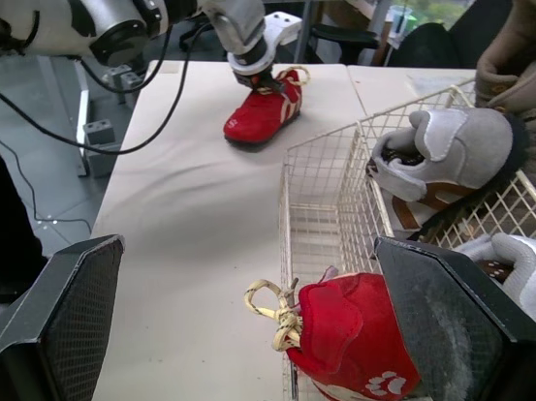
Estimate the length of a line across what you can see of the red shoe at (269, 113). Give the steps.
Actual span ≈ 7.0 cm
Edges: (251, 92), (281, 128)
Span in the image = √((281 - 251)² + (128 - 92)²) = 47 px
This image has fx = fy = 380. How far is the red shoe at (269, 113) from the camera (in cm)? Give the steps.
Depth = focal length × actual span / span in the image = 380 × 7.0 / 47 = 56.6 cm
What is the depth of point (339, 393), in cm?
20.3
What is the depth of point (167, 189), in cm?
47.5
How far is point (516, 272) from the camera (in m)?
0.156
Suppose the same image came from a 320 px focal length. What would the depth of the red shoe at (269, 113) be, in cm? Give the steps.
Depth = focal length × actual span / span in the image = 320 × 7.0 / 47 = 47.7 cm
